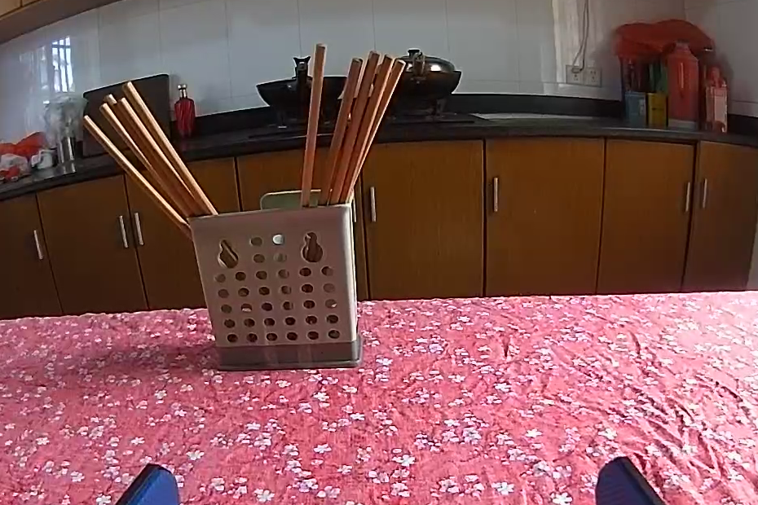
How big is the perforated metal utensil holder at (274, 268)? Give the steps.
Physical size ≈ 13.1 cm
Edges: (204, 294), (355, 284)
Apparent size = √((355 − 204)² + (294 − 284)²) = 151 px
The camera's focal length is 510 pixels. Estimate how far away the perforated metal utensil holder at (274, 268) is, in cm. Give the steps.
Distance = focal length × physical size ÷ apparent size = 510 × 13.1 ÷ 151 = 44.2 cm
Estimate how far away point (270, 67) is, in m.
1.827
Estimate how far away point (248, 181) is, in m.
1.470
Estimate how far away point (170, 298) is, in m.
1.611
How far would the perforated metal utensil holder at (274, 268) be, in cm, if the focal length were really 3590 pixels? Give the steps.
Distance = focal length × physical size ÷ apparent size = 3590 × 13.1 ÷ 151 = 311.5 cm
